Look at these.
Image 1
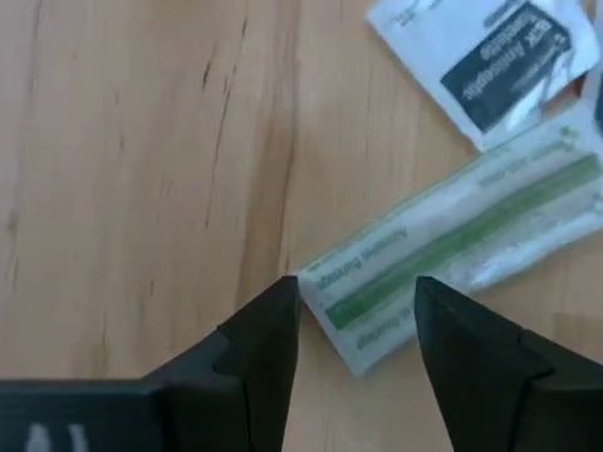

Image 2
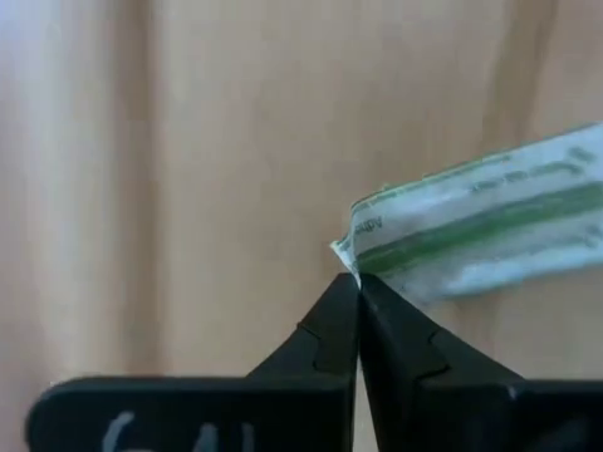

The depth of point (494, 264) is 10 centimetres.
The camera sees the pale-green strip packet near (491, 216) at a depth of 10 centimetres.
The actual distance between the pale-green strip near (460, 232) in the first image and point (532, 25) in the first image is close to 6 centimetres.
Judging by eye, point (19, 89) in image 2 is 12 centimetres from the camera.
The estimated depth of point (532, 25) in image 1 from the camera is 11 centimetres.
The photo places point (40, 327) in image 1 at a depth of 10 centimetres.
